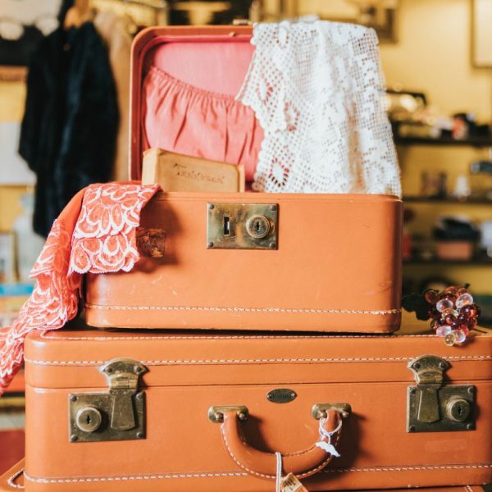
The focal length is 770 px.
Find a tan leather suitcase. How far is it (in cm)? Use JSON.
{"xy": [228, 243], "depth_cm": 81.9}
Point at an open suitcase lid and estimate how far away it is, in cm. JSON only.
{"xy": [185, 65], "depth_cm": 104.5}
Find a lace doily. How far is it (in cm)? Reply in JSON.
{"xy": [321, 110], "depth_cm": 99.9}
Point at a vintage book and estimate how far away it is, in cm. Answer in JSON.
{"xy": [190, 173], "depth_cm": 92.6}
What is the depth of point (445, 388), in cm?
84.4
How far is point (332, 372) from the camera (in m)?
0.829
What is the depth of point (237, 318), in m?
0.823
